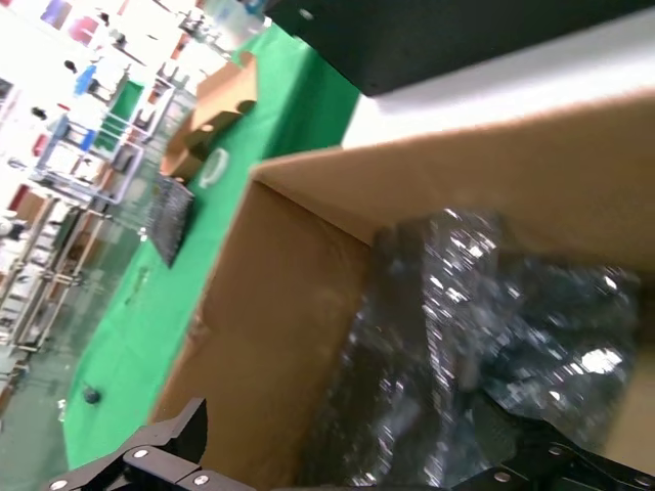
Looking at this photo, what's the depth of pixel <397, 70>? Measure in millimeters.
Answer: 434 millimeters
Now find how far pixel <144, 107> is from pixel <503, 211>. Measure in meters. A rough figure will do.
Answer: 7.48 meters
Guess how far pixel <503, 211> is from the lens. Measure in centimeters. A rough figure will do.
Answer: 19 centimeters
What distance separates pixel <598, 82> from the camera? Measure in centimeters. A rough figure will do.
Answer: 29 centimeters
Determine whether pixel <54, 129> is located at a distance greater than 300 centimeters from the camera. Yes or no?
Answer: Yes
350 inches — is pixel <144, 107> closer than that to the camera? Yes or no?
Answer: Yes
